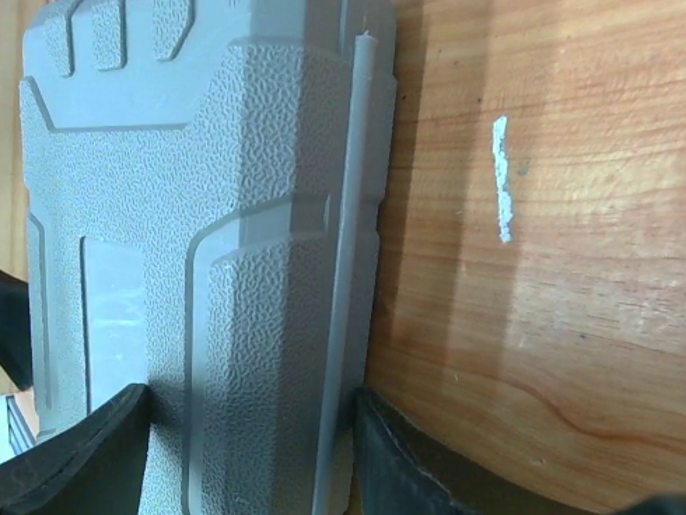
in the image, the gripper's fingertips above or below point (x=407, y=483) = above
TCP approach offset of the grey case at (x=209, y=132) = 1 inch
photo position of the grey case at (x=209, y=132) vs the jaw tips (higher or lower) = higher
